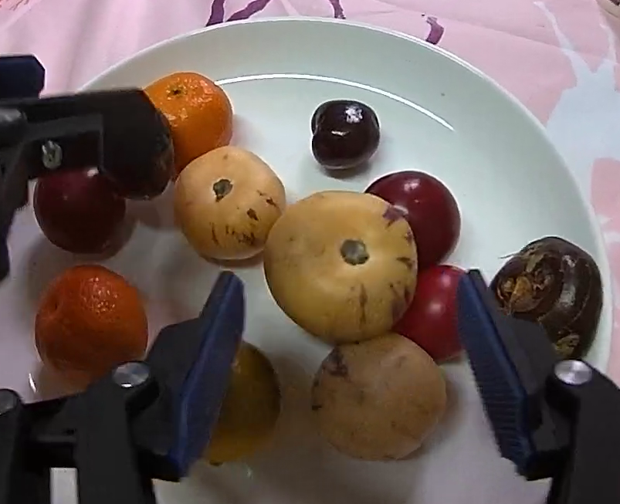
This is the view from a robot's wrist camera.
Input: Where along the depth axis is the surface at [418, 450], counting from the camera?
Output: Somewhere near 6.1 inches.
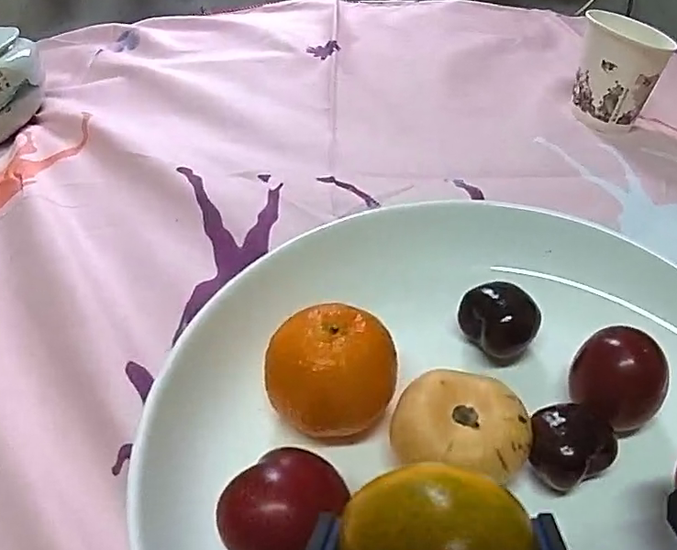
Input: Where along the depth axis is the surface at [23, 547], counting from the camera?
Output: Somewhere near 6.7 inches.
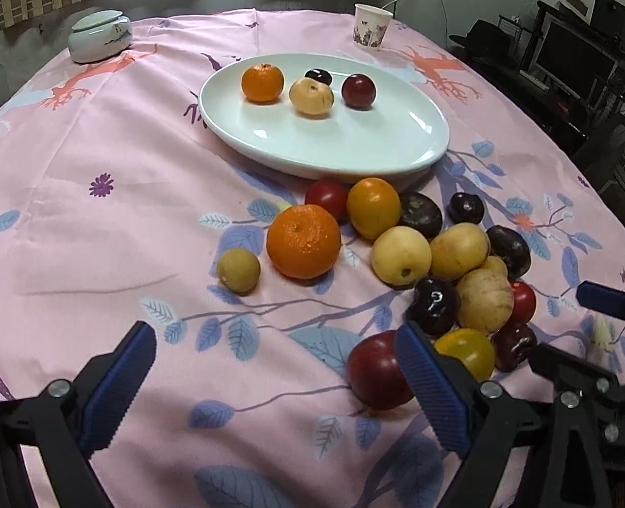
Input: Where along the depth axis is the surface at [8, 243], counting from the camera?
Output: Somewhere near 6.7 inches.
